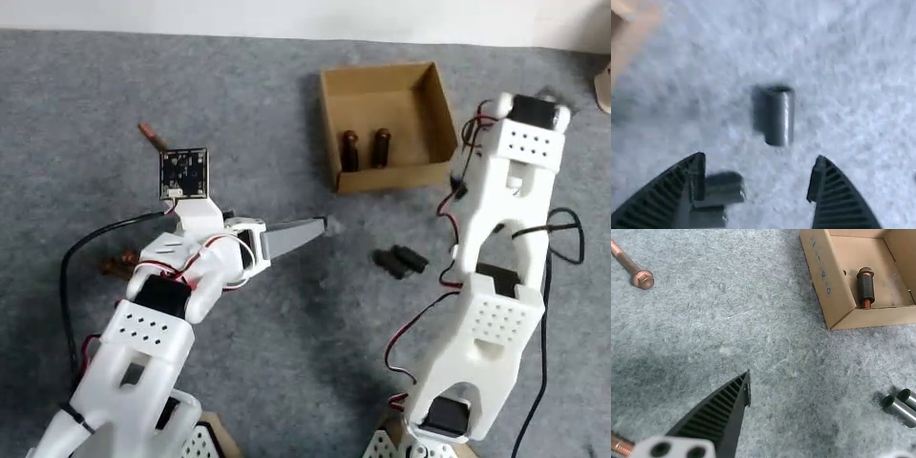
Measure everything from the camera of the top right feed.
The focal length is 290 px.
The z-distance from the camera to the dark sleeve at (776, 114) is 17 cm.
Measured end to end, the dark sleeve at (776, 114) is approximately 4 cm.
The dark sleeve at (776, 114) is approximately 2 cm in width.
